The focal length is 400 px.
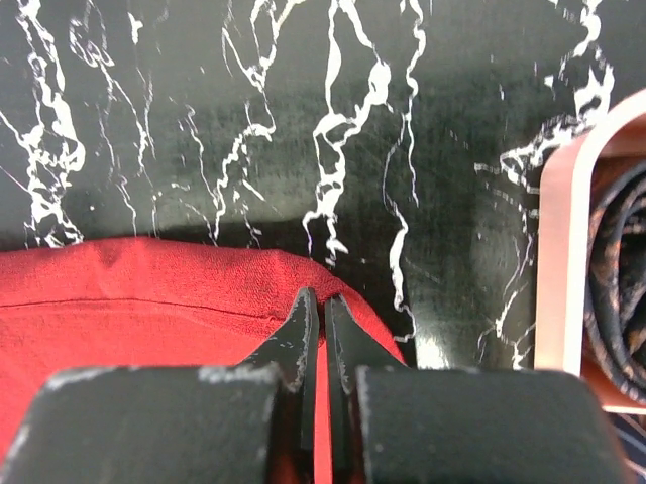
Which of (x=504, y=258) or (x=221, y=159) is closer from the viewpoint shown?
(x=504, y=258)

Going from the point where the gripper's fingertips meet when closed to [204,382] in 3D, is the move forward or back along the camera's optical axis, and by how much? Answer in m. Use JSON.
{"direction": "back", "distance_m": 0.116}

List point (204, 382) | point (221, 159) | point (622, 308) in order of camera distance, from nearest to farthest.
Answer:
point (204, 382) → point (622, 308) → point (221, 159)

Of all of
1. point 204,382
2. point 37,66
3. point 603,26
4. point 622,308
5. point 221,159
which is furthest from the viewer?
point 37,66

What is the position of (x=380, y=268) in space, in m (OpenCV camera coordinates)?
(0.031, 0.013, 0.235)

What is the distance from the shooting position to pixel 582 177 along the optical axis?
12.7 centimetres

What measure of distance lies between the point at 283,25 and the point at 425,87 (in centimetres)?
8.8

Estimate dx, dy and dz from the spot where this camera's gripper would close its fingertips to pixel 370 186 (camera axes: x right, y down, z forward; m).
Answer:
(0.027, -0.054, 0.078)

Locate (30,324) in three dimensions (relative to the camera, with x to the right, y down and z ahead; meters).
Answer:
(-0.216, 0.057, 0.285)

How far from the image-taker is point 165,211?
0.873ft

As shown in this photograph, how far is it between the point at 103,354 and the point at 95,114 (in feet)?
0.549

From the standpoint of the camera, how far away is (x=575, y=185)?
0.128 m

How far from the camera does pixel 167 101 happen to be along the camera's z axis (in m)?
0.250

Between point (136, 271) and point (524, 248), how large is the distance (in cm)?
23.4

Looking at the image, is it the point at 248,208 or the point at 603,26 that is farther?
the point at 248,208

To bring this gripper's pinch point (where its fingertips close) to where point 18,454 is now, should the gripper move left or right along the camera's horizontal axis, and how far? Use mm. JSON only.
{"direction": "left", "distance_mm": 22}

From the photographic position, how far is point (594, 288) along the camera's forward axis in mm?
143

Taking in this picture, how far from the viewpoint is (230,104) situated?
240 mm

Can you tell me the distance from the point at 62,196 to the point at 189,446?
12.56 inches

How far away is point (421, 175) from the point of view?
0.720ft

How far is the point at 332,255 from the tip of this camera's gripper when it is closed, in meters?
0.093

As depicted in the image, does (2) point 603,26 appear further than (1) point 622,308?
Yes

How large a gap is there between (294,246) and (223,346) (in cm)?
8.0

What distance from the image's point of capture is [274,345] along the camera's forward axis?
0.091 metres

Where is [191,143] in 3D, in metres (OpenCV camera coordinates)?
(-0.087, -0.066, 0.252)

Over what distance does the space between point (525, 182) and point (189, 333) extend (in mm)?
219

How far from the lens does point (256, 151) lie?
0.792 ft
